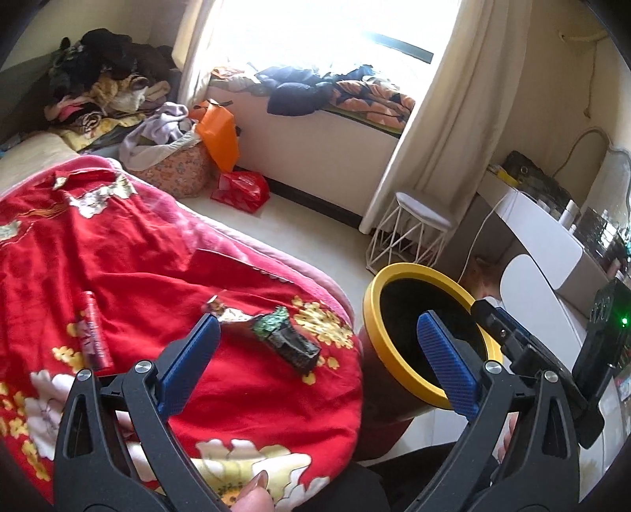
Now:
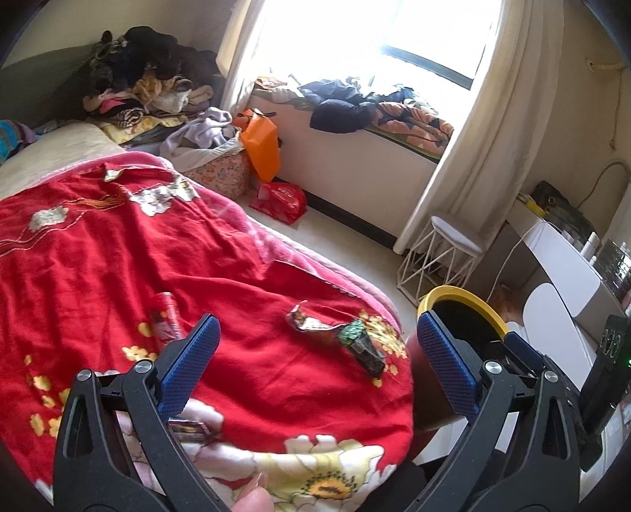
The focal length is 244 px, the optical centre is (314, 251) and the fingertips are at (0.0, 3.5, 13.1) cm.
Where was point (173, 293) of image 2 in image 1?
[95, 292]
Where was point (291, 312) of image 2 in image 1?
[207, 303]
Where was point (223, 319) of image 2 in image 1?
[142, 315]
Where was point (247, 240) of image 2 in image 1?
[173, 231]
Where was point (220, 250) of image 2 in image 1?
[145, 244]
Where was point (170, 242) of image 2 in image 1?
[99, 241]
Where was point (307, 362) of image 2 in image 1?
[224, 358]
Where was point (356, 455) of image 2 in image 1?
[274, 465]
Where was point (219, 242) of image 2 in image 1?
[145, 235]
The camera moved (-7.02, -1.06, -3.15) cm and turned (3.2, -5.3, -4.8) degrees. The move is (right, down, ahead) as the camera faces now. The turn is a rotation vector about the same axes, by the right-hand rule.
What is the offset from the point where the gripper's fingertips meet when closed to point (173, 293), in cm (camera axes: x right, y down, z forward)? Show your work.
In image 1: (95, 292)
Lens distortion: too large to triangulate
Estimated depth ~ 23.8 cm
Right of the camera ~ -15.9 cm
Down from the camera ~ 4.8 cm
From the fingertips = (right, down, depth) - fingertips = (-15.9, 4.8, 23.8) - (0.0, 3.5, 13.1) = (-15.9, 1.3, 10.7) cm
Between the fingers? no
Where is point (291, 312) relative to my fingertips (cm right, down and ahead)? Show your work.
In image 1: (207, 303)
Lens distortion: too large to triangulate
Estimated depth ~ 27.4 cm
Right of the camera ~ -2.7 cm
Down from the camera ~ 7.0 cm
From the fingertips = (right, down, depth) - fingertips = (-2.7, 7.0, 27.4) - (0.0, 3.5, 13.1) = (-2.7, 3.5, 14.3) cm
Between the fingers? no
